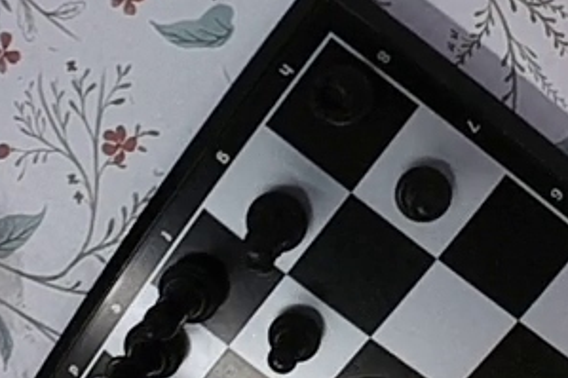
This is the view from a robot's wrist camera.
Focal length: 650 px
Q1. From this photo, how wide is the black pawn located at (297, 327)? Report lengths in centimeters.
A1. ~1.5 cm

